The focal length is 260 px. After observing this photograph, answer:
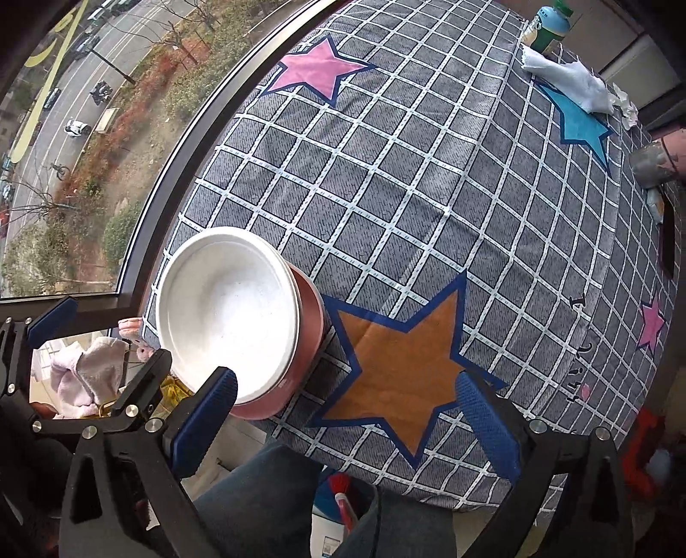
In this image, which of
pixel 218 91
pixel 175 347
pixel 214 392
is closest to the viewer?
pixel 214 392

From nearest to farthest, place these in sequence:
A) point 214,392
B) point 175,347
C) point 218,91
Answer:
point 214,392 < point 175,347 < point 218,91

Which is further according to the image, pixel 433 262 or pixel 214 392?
pixel 433 262

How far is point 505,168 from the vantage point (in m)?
0.229

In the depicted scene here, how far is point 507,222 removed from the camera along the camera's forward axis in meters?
0.234

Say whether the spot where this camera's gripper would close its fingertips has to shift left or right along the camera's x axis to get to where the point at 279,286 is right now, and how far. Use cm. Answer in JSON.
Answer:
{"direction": "left", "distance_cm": 4.8}

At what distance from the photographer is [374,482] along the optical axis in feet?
0.790

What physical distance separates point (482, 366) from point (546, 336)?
91mm

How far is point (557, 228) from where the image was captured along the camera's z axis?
0.231 m

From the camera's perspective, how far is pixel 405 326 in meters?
0.245

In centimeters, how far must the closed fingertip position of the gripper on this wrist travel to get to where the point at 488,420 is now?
7.5

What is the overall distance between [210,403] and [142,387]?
0.063 meters

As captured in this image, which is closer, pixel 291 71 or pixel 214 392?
pixel 214 392

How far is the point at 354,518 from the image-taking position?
0.728m

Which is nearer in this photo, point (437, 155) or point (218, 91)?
point (437, 155)

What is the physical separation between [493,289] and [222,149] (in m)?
0.321

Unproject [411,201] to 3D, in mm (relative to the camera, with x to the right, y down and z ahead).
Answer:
(64, -86, 235)

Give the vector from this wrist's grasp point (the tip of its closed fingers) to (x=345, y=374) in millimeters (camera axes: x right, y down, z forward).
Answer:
(0, 44, 123)

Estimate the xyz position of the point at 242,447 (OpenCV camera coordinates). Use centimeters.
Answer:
(-38.8, 59.1, 83.7)

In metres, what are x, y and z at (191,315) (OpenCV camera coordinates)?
(-0.132, 0.020, 0.201)

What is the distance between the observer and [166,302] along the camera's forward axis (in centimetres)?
19.0

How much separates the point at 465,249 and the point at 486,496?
326mm

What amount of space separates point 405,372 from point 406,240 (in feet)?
0.419

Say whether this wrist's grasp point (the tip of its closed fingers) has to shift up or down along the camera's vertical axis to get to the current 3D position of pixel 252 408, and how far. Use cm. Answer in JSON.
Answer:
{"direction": "down", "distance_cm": 6.4}

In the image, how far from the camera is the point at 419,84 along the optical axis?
21.9 centimetres

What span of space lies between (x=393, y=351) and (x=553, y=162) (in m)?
0.311

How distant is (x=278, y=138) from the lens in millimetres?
228
